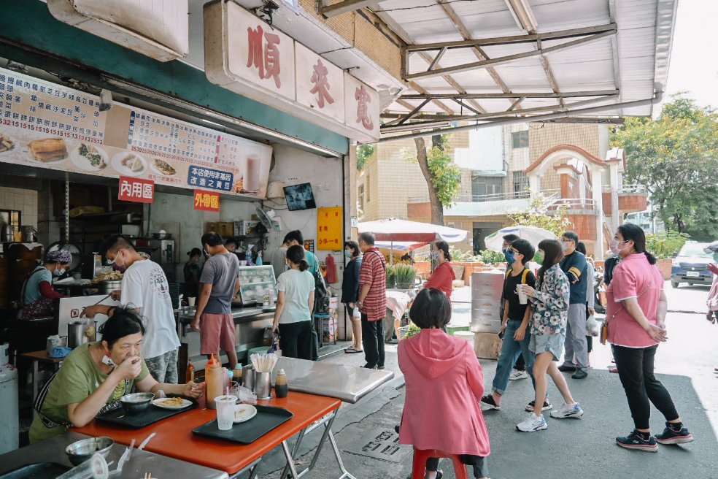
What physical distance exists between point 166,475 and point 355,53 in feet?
15.1

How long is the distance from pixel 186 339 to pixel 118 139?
260 cm

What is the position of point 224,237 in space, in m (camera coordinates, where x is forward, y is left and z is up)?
(8.85, 2.55, 0.03)

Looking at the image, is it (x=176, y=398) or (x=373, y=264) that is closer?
(x=176, y=398)

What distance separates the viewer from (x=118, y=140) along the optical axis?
552 centimetres

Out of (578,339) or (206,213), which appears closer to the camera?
(578,339)

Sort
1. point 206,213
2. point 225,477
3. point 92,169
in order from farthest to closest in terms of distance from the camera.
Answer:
point 206,213 > point 92,169 > point 225,477

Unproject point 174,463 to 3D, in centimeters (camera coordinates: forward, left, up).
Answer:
(204, 80, -98)

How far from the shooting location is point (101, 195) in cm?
1008

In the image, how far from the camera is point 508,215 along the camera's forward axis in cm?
2255

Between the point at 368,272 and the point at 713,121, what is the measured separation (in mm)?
25927

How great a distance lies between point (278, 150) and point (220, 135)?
1.51 m

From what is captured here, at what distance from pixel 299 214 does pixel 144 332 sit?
560 centimetres

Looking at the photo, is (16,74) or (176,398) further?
(16,74)

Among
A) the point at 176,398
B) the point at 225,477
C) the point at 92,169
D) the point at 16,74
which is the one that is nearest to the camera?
the point at 225,477

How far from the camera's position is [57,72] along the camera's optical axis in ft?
13.1

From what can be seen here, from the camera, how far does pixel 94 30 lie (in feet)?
9.77

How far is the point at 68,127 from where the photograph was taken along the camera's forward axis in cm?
491

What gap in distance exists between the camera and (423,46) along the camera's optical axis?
670cm

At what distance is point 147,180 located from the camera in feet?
19.4

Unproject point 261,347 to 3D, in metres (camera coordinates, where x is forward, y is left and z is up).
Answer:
(6.78, 1.41, -1.56)

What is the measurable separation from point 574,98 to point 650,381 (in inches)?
232

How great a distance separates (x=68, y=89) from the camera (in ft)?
15.7
